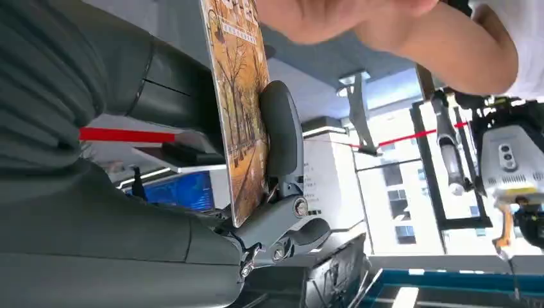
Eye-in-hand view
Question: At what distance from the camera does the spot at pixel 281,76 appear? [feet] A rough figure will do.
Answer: 10 feet.

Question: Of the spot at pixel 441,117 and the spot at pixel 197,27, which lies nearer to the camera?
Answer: The spot at pixel 197,27.

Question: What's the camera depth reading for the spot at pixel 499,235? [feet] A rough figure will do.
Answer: 5 feet.

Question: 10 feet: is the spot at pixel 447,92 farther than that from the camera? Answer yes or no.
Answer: No.

